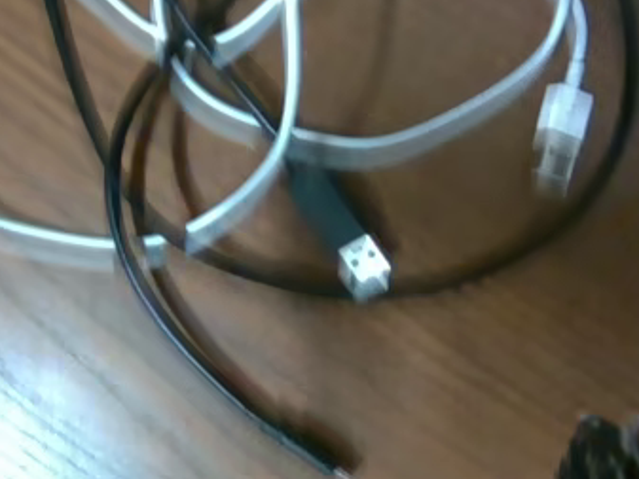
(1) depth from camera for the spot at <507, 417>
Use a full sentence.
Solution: In camera coordinates, the spot at <507, 417> has a depth of 19.5 cm.
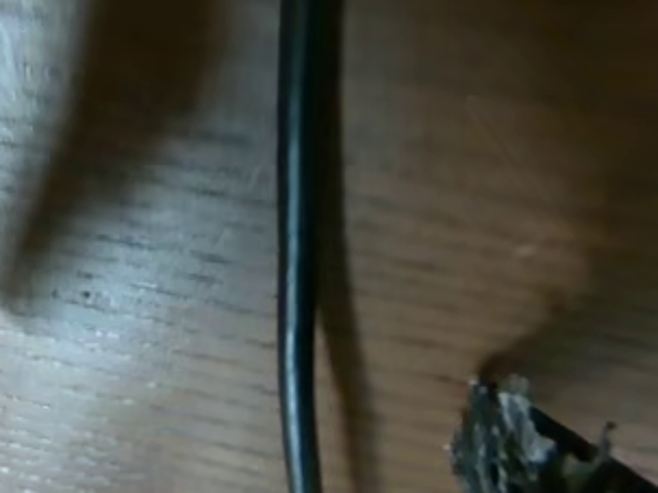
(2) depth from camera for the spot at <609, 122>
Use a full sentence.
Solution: In camera coordinates, the spot at <609, 122> has a depth of 7.6 cm.
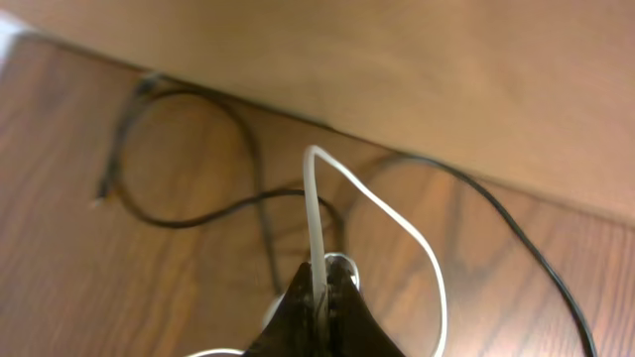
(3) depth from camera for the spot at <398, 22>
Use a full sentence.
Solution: In camera coordinates, the spot at <398, 22> has a depth of 11.6 cm.
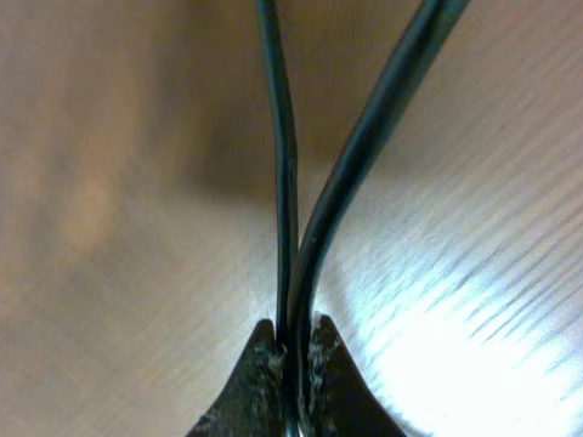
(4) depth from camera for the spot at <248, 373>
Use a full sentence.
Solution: In camera coordinates, the spot at <248, 373> has a depth of 7.3 cm.
